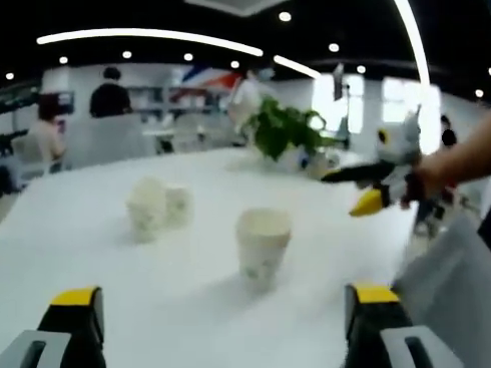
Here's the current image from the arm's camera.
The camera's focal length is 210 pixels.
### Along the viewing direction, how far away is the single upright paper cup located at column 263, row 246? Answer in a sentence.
The distance between the lens and the single upright paper cup located at column 263, row 246 is 23.6 centimeters.

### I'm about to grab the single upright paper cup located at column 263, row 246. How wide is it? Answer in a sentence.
The estimated width of the single upright paper cup located at column 263, row 246 is 5.8 centimeters.

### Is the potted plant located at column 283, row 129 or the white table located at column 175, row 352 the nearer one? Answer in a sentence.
Measured from the camera, the closer of the potted plant located at column 283, row 129 and the white table located at column 175, row 352 is the white table.

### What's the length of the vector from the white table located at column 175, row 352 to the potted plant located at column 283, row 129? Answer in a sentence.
The potted plant located at column 283, row 129 lies at a distance from the white table located at column 175, row 352 of about 76.7 centimeters.

